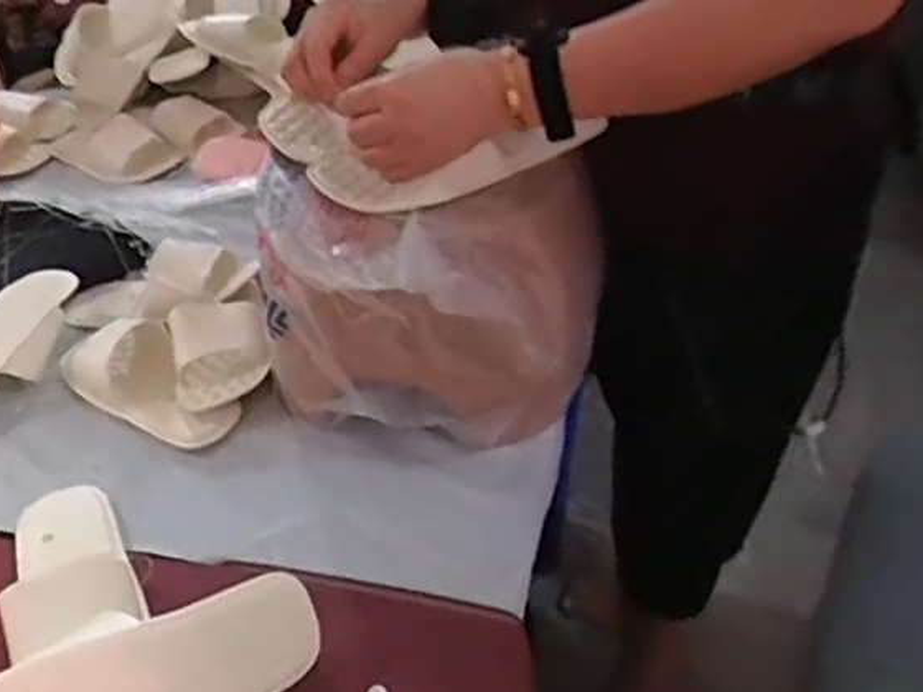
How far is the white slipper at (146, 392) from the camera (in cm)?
91.3
